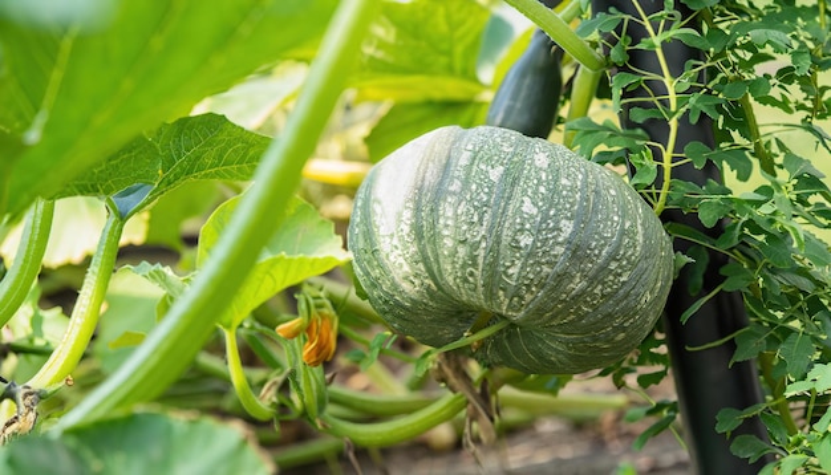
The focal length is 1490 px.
Operator: The large green leaf at (177, 157): less than 200cm from camera?
(A) No
(B) Yes
Robot: B
Operator: I'd like to know which is nearer the camera: the orange flower at (320, 339) or the green pumpkin.
(A) the orange flower
(B) the green pumpkin
Robot: B
Operator: Is the surface at (170, 137) out past 70cm from the camera?
(A) Yes
(B) No
Robot: A
Operator: What's the depth to the hairy stem at (84, 308)?
(A) 174.3cm
(B) 109.4cm
(C) 442.2cm
(D) 277.6cm
Robot: B
Operator: From the camera, how far is the surface at (535, 228)?
(A) 106.7cm
(B) 22.3cm
(C) 48.8cm
(D) 233.1cm
Robot: A
Operator: i need the depth for the surface at (536, 177)
(A) 108.1cm
(B) 198.7cm
Robot: A
Operator: Give me the range from the camera to the surface at (467, 193).
(A) 34.1cm
(B) 60.7cm
(C) 108.0cm
Robot: C
